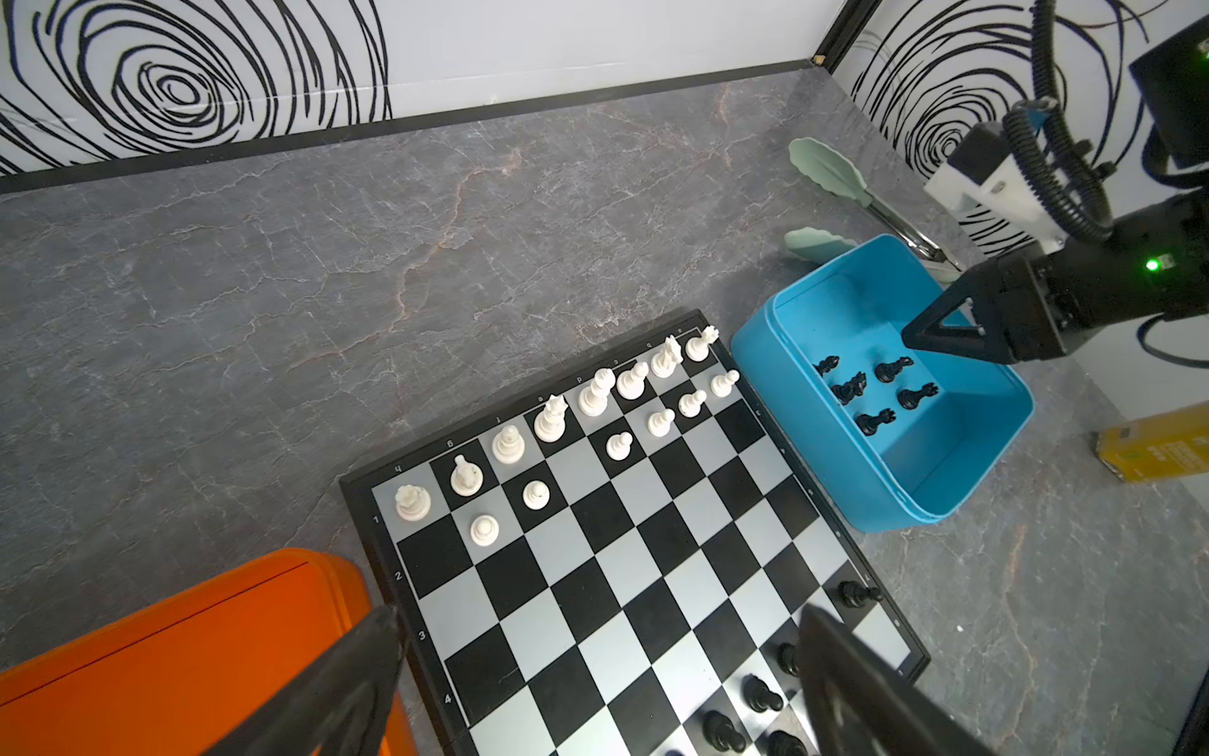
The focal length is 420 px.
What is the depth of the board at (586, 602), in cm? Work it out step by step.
True size ≈ 27.9 cm
Edge pixels: (419, 684), (819, 489)
Size in the image = sqrt((819 - 419)^2 + (684 - 489)^2) = 445 px
Distance = focal length * true size / size in the image = 420 * 27.9 / 445 = 26.3 cm
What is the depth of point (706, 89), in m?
0.502
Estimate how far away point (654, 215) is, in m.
0.402
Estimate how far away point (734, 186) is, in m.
0.447
